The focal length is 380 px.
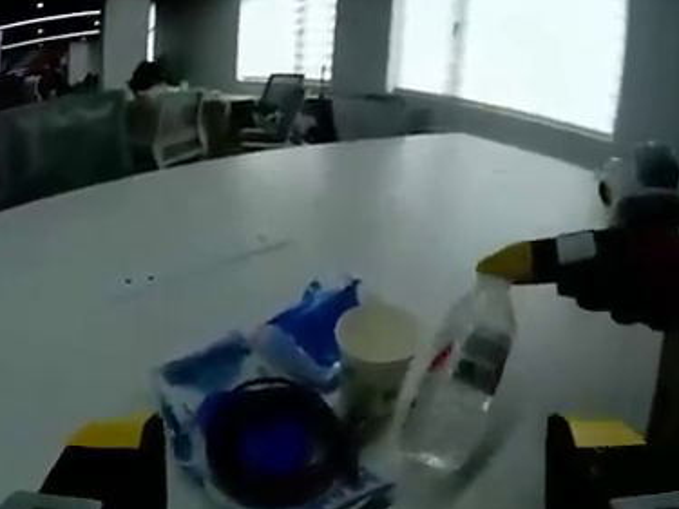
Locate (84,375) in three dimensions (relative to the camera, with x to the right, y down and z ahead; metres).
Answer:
(-0.279, 0.133, 0.336)

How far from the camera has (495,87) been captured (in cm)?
211.1

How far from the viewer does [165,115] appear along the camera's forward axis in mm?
2249

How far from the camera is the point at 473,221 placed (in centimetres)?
65.1

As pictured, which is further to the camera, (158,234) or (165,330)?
(158,234)

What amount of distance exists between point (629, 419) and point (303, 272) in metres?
0.43

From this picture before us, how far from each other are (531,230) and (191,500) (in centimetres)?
64.7

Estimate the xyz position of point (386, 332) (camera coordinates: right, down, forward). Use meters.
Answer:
(0.038, 0.065, 0.313)

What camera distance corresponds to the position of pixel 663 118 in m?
1.32

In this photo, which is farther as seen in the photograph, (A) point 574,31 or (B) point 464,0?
(B) point 464,0

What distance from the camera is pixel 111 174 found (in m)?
0.98

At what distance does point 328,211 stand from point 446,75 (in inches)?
85.00

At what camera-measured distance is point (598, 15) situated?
1434 mm

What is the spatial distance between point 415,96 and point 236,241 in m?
2.34

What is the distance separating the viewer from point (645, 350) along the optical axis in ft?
1.14

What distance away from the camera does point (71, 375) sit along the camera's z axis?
0.33m

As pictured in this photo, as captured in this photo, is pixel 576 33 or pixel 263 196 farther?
pixel 576 33

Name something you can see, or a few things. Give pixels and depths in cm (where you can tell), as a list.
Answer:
- blue wet-wipe packet [315, 326]: 39.0 cm
- white table [84, 305]: 43.7 cm
- paper cup [377, 350]: 29.7 cm
- clear plastic bottle [459, 386]
